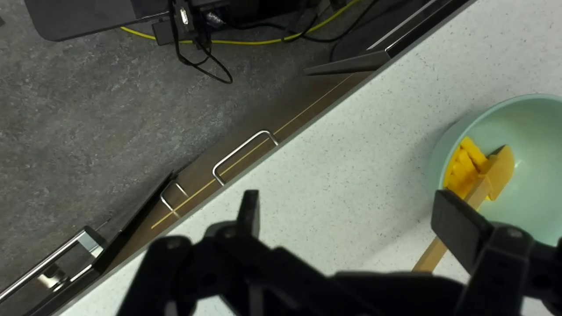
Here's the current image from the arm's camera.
Point (264, 235) farther than point (186, 295) by?
1) 28 centimeters
2) 57 centimeters
1)
For the log: distance between point (225, 67) and point (186, 295)?
1) 169 centimeters
2) 83 centimeters
3) 119 centimeters
4) 242 centimeters
3)
camera to point (365, 221) longer than camera to point (225, 67)?
1) Yes
2) No
2)
Do you think point (456, 69) or point (494, 283) is closer to the camera?
1) point (494, 283)
2) point (456, 69)
1)
Tell me the distance from the viewpoint to point (265, 285).
1) 18 centimeters
2) 9 centimeters
2)
What distance is there between point (264, 235) and point (265, 285)?
1) 31 centimeters
2) 55 centimeters
1)
